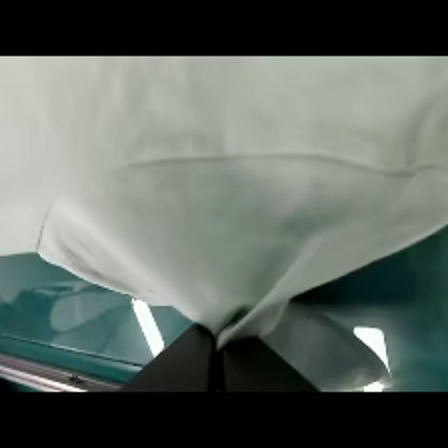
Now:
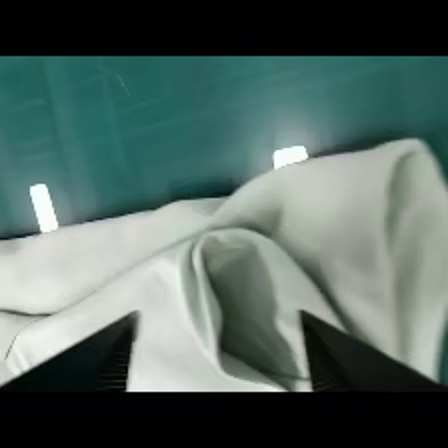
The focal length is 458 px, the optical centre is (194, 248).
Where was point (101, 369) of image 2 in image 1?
on the gripper
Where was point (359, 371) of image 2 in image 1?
on the gripper
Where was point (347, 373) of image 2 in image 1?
on the gripper
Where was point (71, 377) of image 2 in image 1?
on the gripper
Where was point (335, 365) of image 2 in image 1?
on the gripper
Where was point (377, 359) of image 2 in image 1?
on the gripper
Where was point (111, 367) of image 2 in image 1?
on the gripper
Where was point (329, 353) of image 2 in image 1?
on the gripper
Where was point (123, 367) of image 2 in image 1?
on the gripper
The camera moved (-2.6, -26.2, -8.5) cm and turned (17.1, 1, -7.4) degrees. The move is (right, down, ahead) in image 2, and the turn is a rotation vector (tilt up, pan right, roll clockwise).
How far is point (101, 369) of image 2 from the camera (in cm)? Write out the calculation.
In image 1: it moves with the camera, so can't triangulate
Estimated depth ≈ 12.9 cm
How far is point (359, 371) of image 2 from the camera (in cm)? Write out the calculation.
In image 1: it moves with the camera, so can't triangulate
Estimated depth ≈ 11.5 cm
